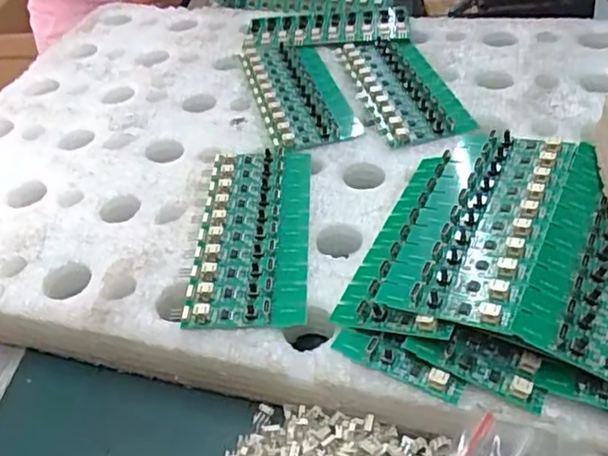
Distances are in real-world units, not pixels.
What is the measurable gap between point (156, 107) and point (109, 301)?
0.629 ft

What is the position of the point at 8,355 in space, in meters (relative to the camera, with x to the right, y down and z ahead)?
(-0.167, 0.072, 0.347)

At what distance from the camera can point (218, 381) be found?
12.08 inches

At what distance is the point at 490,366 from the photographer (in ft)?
0.890

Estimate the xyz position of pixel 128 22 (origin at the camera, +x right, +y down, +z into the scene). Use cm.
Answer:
(-16.9, -19.8, 59.1)

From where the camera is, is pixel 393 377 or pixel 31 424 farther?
pixel 31 424

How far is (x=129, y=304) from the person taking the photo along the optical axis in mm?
323

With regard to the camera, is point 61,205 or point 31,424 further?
point 61,205

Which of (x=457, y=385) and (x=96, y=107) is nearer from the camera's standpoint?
(x=457, y=385)

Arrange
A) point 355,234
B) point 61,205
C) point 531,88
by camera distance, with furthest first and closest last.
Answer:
point 531,88 > point 61,205 > point 355,234

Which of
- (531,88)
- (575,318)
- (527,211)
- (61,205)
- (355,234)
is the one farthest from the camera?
(531,88)

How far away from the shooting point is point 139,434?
30.9 cm

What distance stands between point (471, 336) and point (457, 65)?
0.269m

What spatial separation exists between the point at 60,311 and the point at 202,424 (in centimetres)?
9.5

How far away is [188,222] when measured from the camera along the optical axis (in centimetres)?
35.9

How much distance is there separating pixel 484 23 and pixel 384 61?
10.0 cm

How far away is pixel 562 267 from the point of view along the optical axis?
27.8 cm

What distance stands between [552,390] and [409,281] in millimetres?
76

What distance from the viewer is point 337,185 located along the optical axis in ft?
1.247

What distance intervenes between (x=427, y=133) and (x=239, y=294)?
176 mm

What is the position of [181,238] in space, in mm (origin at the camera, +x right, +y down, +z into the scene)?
(-70, 6, 351)

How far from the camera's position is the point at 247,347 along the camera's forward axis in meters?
0.295

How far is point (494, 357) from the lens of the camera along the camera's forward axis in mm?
273
